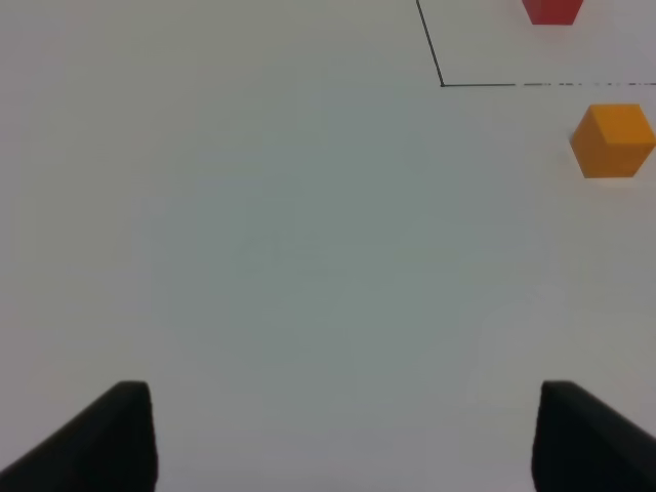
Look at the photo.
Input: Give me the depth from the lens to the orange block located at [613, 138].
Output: 0.460 m
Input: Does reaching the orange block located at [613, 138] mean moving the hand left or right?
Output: right
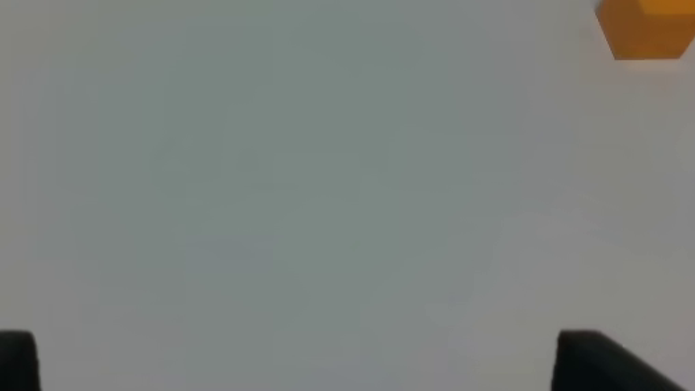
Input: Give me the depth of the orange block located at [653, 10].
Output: 0.459 m
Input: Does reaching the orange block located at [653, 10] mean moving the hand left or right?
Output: right
